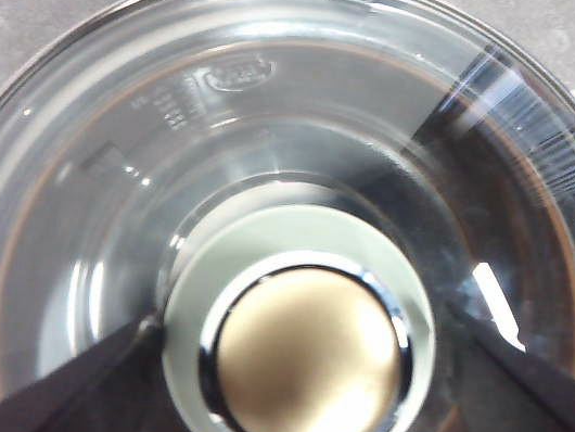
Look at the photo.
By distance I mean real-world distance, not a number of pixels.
Input: Compute the norm of the vector from the spot at pixel column 431, row 206 to the spot at pixel column 427, row 360.
Output: ~107mm.
Input: What depth does the camera see the spot at pixel column 399, row 68 at?
Output: ~179mm.
Input: distance the spot at pixel column 41, row 117 and the spot at pixel column 507, row 163
Output: ~164mm.
Input: What is the distance between the camera and the spot at pixel column 431, row 206?
Output: ~220mm.
Input: What's the range from the camera to the spot at pixel column 427, row 360?
Output: ~126mm.
Input: Which one is less deep in the scene, the spot at pixel column 133, row 379 or the spot at pixel column 40, row 272?
Output: The spot at pixel column 133, row 379.
Input: The spot at pixel column 40, row 272 is how far from the spot at pixel column 399, row 68?
Output: ~151mm.
Input: What is the depth value of the spot at pixel column 41, row 117?
Output: ~166mm.
